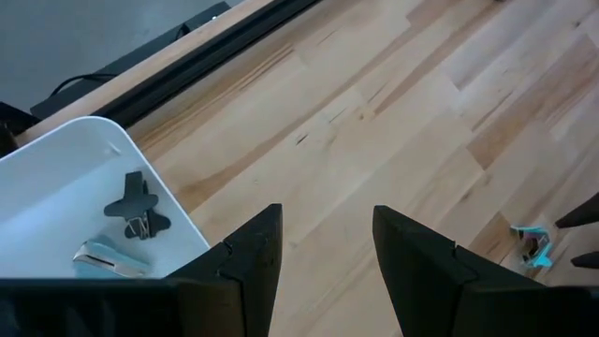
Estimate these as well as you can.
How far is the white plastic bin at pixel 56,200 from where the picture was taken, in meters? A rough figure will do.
0.25 m

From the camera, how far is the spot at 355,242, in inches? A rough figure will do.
12 in

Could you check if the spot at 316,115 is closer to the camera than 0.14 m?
no

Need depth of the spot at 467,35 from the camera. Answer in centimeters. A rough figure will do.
40 cm

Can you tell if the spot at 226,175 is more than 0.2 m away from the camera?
yes

